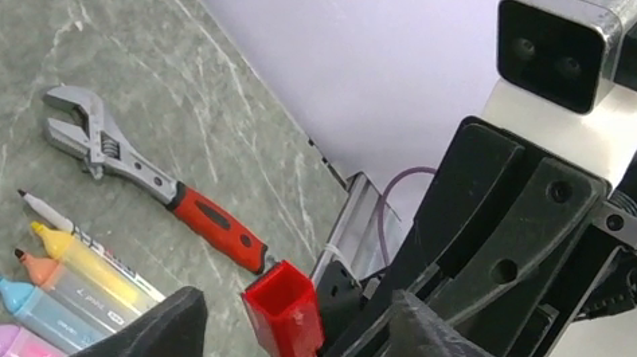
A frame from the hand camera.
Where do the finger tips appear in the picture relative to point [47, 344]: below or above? Above.
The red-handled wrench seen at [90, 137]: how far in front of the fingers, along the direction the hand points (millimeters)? 246 mm.
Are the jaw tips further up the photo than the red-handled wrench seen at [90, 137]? No.
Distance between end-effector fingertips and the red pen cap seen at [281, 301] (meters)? 0.02 m.
